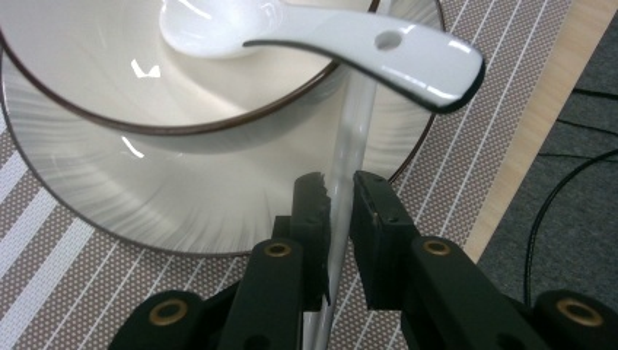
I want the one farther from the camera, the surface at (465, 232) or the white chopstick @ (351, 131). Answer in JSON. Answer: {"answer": "surface at (465, 232)"}
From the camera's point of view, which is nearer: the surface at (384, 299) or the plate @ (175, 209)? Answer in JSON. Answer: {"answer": "surface at (384, 299)"}
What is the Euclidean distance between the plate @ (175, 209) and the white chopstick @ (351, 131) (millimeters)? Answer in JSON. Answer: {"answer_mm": 79}
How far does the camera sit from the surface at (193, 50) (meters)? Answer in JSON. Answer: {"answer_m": 0.125}
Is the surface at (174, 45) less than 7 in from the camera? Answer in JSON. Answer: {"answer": true}
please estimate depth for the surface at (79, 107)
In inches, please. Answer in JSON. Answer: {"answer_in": 3.1}
